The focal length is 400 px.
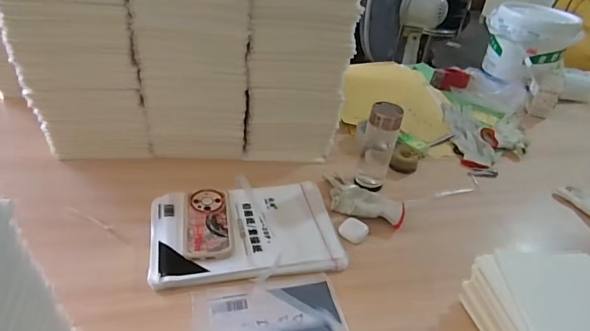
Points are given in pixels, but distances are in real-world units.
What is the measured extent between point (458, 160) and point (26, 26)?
91.3 cm

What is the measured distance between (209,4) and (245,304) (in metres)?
0.481

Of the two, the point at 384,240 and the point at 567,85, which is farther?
the point at 567,85

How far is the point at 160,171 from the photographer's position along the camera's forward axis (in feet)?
2.976

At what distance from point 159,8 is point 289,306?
518 mm

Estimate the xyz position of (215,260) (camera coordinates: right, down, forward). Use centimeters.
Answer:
(-13.0, 15.6, 65.9)

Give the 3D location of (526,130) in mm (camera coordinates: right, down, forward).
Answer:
(627, -94, 1089)

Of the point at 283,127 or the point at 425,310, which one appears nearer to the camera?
the point at 425,310

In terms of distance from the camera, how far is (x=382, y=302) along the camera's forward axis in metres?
0.652

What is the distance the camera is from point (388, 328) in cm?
61.8

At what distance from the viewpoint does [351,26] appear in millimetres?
708

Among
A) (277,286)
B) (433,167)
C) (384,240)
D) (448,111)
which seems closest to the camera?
(277,286)

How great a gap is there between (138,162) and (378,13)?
3.136 feet

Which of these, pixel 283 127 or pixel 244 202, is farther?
pixel 283 127

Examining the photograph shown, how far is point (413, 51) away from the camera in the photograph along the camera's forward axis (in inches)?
56.63

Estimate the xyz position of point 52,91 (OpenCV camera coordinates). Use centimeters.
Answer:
(-44.3, -13.5, 73.5)

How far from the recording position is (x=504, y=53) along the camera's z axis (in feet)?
3.941

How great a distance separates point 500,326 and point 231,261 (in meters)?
0.408

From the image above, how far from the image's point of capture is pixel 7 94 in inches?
38.71

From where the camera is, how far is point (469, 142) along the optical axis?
1018 millimetres

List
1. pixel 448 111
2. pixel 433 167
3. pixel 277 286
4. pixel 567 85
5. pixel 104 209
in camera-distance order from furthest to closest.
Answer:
pixel 567 85
pixel 448 111
pixel 433 167
pixel 104 209
pixel 277 286

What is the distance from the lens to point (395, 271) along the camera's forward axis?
0.708m

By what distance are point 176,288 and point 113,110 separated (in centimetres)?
38.3
